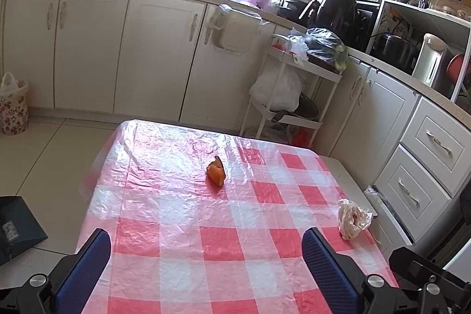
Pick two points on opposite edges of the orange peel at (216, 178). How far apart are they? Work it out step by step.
Real size ~ 5.2 cm
Edges: (211, 161), (220, 189)
Size in the image = sqrt((220 - 211)**2 + (189 - 161)**2) = 29 px
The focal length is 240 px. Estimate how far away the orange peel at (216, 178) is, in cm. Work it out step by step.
Distance from the camera = focal length * real size / size in the image = 240 * 5.2 / 29 = 43.0 cm
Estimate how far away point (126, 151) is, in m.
0.418
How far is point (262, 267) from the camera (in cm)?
29.0
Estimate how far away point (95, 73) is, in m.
1.091
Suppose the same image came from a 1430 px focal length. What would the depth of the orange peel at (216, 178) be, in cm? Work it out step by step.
Distance from the camera = focal length * real size / size in the image = 1430 * 5.2 / 29 = 256.4 cm
